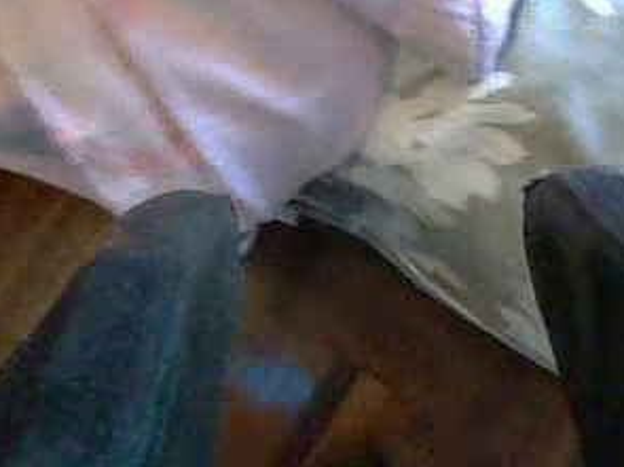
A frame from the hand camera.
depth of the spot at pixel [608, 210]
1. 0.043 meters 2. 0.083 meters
2
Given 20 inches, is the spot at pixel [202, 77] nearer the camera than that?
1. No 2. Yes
2
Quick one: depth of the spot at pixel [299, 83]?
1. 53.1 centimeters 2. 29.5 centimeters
2
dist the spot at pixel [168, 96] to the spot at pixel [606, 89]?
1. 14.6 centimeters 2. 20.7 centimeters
1
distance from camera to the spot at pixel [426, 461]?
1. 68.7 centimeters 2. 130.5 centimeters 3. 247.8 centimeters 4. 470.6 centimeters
1
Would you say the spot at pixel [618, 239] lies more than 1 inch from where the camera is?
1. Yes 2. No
1
